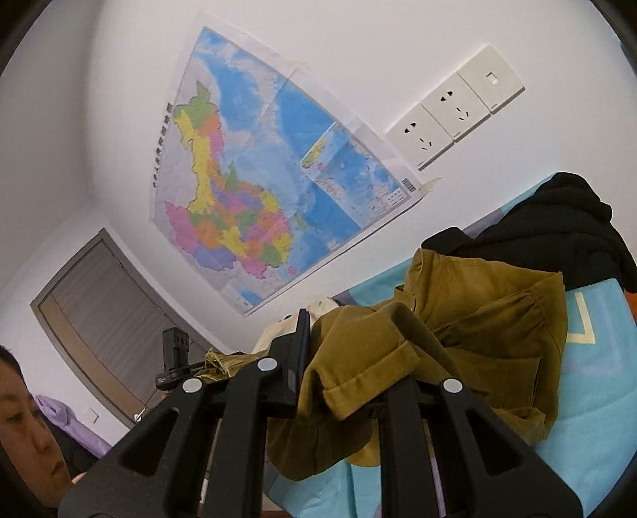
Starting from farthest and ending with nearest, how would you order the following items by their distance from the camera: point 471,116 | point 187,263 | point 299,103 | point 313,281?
point 187,263, point 313,281, point 299,103, point 471,116

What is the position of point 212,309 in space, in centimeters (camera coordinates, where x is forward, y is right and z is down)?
(119.8, -55.1, 25.7)

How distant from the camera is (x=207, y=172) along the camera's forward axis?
588 mm

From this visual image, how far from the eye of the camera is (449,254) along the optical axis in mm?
350

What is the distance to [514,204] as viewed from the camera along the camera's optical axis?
30.3 cm

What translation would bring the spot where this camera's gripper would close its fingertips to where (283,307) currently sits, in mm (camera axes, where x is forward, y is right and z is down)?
(731, -119, 131)

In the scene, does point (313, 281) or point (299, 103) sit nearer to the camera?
point (299, 103)

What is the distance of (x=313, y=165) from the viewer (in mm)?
459

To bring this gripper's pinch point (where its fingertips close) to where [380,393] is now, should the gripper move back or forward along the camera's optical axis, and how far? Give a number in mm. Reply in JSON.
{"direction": "back", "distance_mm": 64}

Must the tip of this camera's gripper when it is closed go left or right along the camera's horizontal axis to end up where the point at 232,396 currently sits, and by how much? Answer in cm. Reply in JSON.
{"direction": "left", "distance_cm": 2.6}

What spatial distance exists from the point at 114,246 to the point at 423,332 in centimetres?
196.4

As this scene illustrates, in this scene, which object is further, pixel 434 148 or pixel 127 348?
pixel 127 348

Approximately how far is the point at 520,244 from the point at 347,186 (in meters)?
0.329

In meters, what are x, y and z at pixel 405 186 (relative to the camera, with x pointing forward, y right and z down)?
(0.417, 0.164, -0.137)

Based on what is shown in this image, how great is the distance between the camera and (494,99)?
9.60 inches

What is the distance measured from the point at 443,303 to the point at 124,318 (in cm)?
179.0

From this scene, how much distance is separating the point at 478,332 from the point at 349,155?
0.358 metres

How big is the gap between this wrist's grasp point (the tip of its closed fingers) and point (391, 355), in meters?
0.062

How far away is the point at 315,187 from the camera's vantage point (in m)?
0.492

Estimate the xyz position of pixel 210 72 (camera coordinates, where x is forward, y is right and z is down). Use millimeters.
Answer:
(385, -237, -418)

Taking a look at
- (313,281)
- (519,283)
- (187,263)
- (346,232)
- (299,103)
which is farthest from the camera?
(187,263)

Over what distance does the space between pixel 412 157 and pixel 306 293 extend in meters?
0.499

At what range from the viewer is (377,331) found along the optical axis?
80 millimetres

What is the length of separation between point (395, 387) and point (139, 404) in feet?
6.033

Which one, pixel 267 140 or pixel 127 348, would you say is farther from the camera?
pixel 127 348

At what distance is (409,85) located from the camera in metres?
0.297

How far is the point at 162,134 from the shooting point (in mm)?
557
